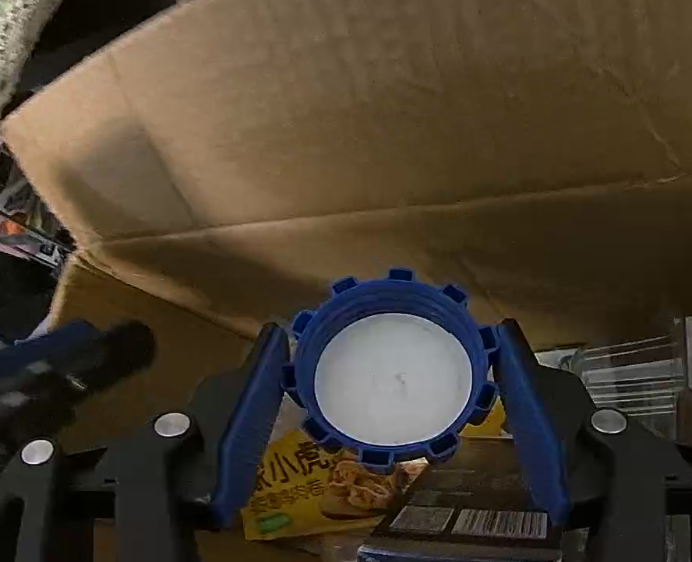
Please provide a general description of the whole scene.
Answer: A gripper with dark arms and blue finger pads holds a round blue and white cap above an open cardboard box. Inside the box are a yellow snack package, a dark box and some clear plastic items. Other clutter is partly visible beyond the left side of the box.
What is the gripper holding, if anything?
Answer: A blue cap with a white inside
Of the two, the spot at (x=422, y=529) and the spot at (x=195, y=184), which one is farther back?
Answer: The spot at (x=195, y=184)
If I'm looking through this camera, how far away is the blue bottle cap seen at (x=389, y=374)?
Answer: 11.9 cm
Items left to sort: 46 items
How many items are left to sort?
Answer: There are 46 items left to sort.
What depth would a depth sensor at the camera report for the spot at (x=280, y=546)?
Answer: 29.2 cm
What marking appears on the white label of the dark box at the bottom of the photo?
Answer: A barcode
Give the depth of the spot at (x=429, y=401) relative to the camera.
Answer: 11.4 cm
